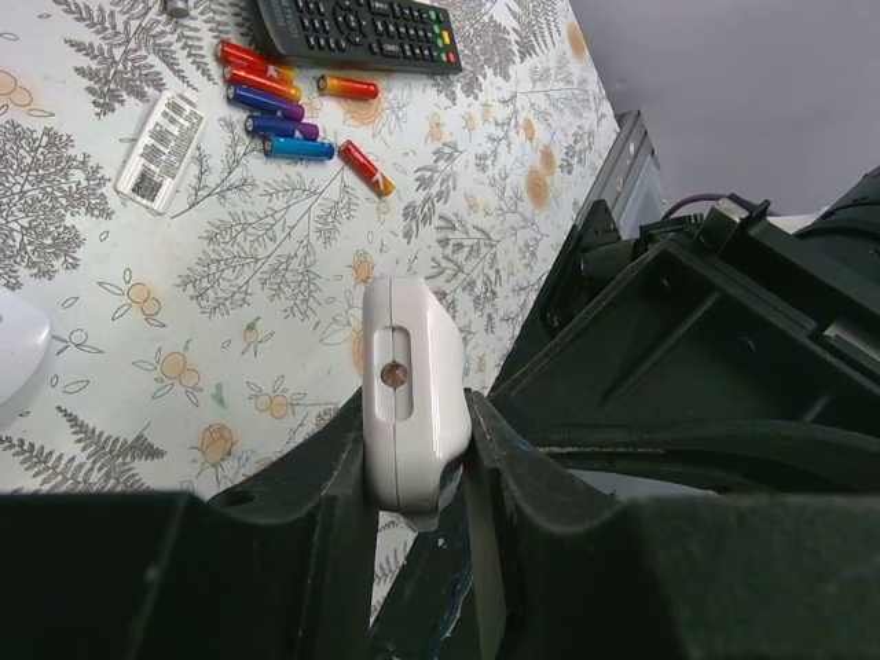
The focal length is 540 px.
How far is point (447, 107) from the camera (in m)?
0.419
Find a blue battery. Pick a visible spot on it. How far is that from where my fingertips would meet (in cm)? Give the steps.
Where the fingertips would meet: pixel (424, 400), depth ≈ 14.9 cm
Blue battery: pixel (249, 96), depth ≈ 28.3 cm
Forward = object depth − fingertip depth = 28.3 − 14.9 = 13.4 cm
Right of the fingertips ≈ -9.4 cm
Down from the fingertips ≈ -14.4 cm
Total distance = √(forward² + right² + down²) = √(13.4² + (-9.4)² + (-14.4)²) = 21.8 cm
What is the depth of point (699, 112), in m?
0.669
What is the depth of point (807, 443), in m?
0.135
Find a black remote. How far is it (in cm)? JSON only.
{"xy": [332, 33], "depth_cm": 30.9}
